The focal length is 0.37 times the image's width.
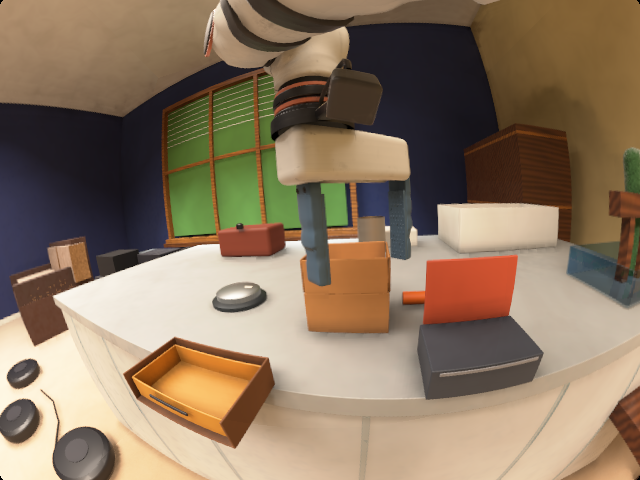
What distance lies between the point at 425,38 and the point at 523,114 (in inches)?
62.26

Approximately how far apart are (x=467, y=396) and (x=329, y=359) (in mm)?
212

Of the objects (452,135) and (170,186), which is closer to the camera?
(452,135)

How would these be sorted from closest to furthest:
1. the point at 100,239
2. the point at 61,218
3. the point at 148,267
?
the point at 148,267 → the point at 61,218 → the point at 100,239

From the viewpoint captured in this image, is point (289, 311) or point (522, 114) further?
point (522, 114)

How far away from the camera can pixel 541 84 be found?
43.51 inches

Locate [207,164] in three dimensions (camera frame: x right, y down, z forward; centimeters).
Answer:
(-156.8, -105.2, 297.7)

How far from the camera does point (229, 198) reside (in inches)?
117.45

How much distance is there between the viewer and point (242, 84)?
2.651 meters

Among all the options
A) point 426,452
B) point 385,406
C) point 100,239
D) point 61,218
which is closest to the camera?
point 385,406

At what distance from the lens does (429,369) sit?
231mm

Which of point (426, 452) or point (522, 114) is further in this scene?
point (522, 114)

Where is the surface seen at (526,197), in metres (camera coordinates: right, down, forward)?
(1.298, -0.267, 1.096)

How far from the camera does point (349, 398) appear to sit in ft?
0.837

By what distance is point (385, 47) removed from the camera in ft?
7.341

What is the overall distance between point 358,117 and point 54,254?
408.6 centimetres

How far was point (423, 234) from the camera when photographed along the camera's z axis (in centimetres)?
259.3

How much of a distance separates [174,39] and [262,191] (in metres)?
2.475

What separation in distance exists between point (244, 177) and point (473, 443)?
3.125 meters

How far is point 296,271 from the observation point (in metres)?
0.832

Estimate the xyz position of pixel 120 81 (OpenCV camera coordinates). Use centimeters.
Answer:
(-316.9, -251.8, 225.3)

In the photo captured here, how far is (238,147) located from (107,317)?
2.795 metres

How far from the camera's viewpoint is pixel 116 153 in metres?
3.431
